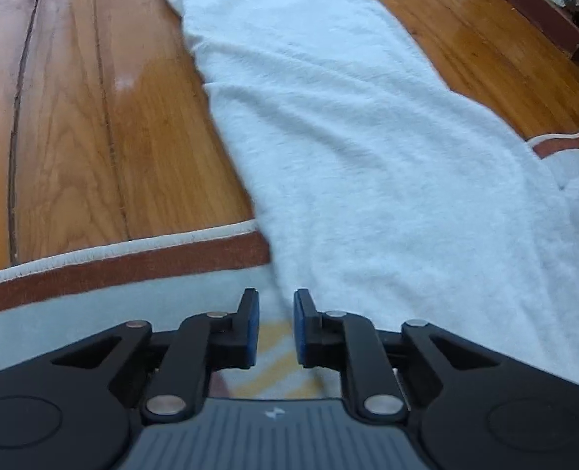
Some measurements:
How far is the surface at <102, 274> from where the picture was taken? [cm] 17.5 centimeters
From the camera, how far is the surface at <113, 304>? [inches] 6.7 inches
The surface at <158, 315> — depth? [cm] 17.4 centimeters
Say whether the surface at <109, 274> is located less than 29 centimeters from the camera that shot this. yes
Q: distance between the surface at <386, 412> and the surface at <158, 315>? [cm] 13.9 centimeters
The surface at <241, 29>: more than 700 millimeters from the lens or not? no
